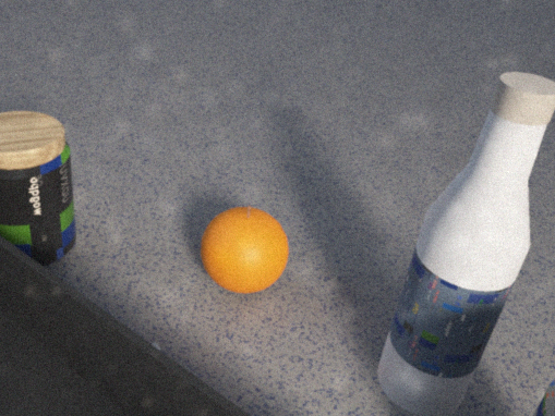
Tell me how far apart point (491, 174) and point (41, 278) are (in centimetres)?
27.9

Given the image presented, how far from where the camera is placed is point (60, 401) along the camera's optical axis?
0.39 metres

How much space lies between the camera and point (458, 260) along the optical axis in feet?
1.17

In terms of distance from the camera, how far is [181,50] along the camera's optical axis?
37.57 inches

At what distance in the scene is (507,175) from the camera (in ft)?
1.10

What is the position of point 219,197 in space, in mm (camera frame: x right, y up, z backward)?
(-60, 11, -617)

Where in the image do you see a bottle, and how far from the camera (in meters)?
[468,256], 0.352 meters

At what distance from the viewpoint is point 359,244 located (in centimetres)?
58.1

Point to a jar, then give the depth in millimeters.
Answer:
[23,182], 439 millimeters

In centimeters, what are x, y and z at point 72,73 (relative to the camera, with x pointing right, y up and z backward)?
(-29.2, 19.2, -83.3)

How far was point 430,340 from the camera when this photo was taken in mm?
392

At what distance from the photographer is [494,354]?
1.593 ft

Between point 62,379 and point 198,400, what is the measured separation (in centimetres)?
12.8

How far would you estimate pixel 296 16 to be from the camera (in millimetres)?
1171
